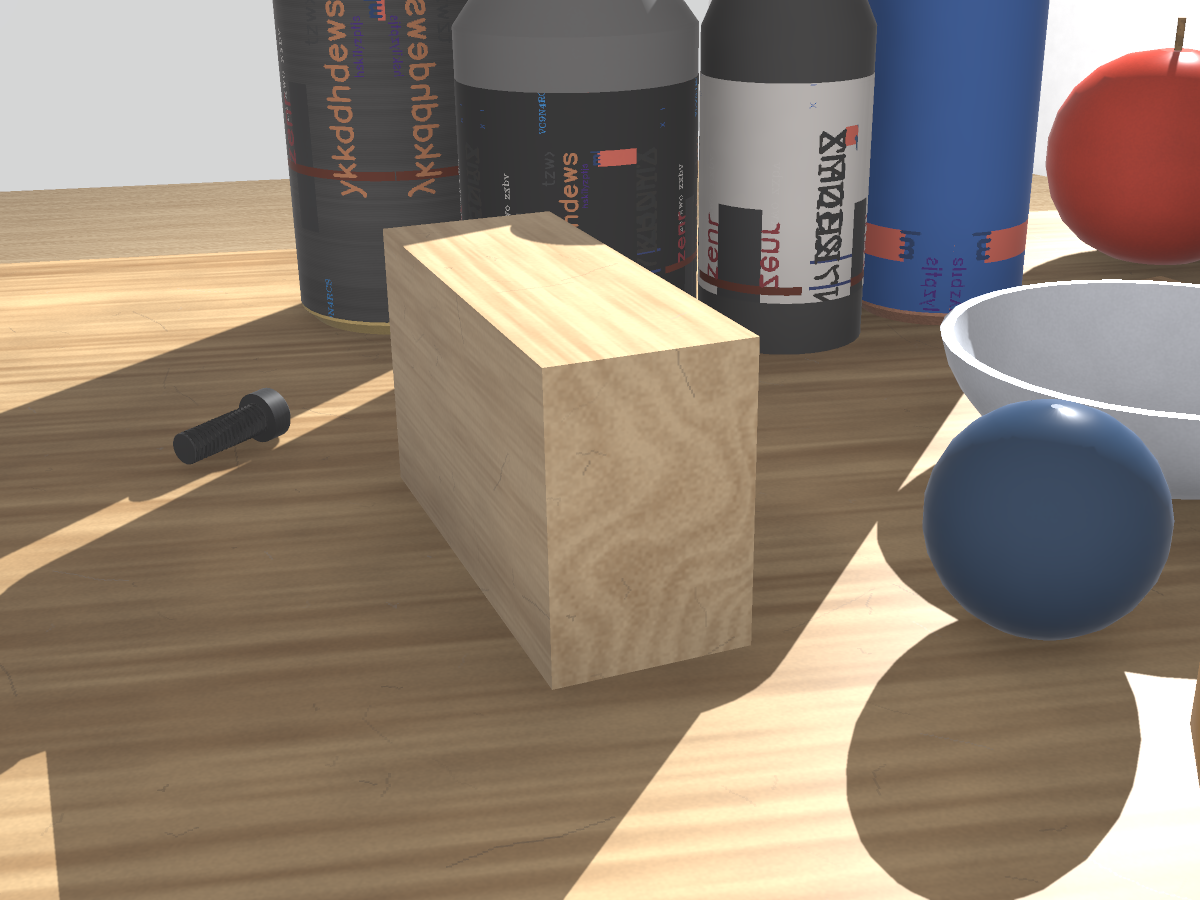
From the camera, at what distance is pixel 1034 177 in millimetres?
4616

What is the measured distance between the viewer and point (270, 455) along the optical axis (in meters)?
0.351

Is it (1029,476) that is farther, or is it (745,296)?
(745,296)

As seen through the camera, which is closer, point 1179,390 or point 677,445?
point 677,445

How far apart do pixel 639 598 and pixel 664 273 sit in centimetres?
15.0

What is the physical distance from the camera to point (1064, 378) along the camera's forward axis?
0.367 m

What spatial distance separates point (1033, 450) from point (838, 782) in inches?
2.58

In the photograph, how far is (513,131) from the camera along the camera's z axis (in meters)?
0.363

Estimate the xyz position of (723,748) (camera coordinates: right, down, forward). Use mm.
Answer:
(20, 48, 233)

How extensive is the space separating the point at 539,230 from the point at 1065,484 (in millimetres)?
126

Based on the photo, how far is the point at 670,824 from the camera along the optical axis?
0.215 m

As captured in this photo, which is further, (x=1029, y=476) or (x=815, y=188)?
(x=815, y=188)

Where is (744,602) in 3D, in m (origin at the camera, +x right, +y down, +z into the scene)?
(0.026, 0.027, 0.260)

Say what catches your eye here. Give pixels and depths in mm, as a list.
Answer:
- bolt (236, 427): 346 mm
- ball (1048, 519): 240 mm

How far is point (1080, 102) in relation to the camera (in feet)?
1.569

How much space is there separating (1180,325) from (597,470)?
20.0cm

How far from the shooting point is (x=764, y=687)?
25.0cm

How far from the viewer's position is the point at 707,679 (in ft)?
0.830
